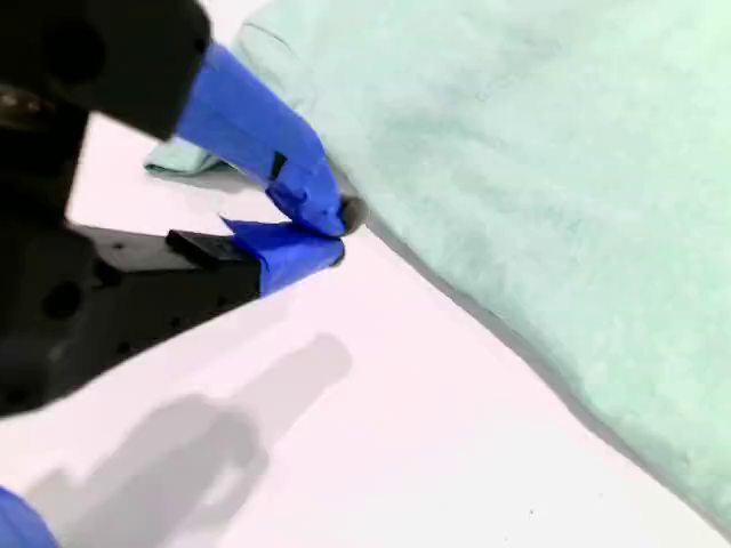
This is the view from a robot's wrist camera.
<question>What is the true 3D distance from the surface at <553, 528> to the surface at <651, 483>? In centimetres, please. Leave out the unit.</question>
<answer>2.5</answer>
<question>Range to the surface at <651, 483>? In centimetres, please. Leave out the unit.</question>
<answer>11.5</answer>
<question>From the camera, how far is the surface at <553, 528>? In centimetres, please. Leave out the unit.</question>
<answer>11.3</answer>
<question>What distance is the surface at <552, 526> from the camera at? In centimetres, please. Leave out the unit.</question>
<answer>11.3</answer>
